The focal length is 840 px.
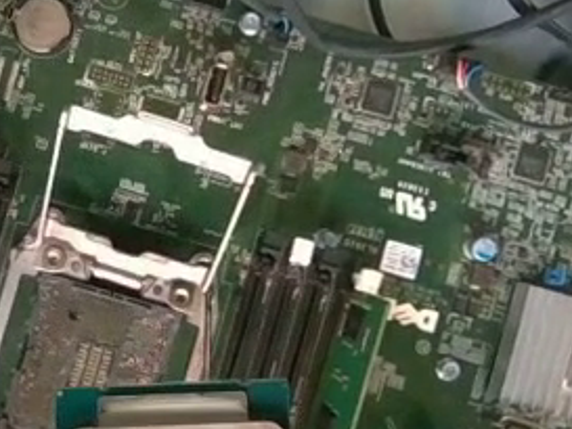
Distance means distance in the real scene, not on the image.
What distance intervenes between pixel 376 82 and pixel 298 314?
0.09 meters

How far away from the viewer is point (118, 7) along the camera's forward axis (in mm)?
290

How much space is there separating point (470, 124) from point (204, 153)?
3.75 inches

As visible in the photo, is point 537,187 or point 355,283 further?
point 537,187

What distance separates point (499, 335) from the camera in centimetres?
31.3

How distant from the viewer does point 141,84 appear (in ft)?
0.96

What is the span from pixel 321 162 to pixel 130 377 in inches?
3.99

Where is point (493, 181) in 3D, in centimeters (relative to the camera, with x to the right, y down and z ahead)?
(7.2, -1.2, 31.2)

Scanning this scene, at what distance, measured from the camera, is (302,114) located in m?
0.30

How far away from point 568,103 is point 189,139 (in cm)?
13.6

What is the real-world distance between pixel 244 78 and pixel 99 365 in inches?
4.45

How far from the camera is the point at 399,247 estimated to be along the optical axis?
0.31 metres

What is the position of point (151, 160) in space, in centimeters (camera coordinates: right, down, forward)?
(-4.8, -1.9, 29.3)

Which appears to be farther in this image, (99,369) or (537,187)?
(537,187)

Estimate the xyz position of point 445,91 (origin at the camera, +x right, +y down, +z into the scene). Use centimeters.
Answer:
(5.5, -4.4, 30.9)

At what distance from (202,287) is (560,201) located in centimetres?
13.1

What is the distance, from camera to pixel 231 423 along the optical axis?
165 mm

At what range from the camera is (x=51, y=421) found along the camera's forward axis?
0.936ft

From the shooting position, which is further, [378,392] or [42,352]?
[378,392]

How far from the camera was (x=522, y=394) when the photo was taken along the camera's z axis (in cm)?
30.3

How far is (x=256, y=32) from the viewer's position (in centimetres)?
29.7
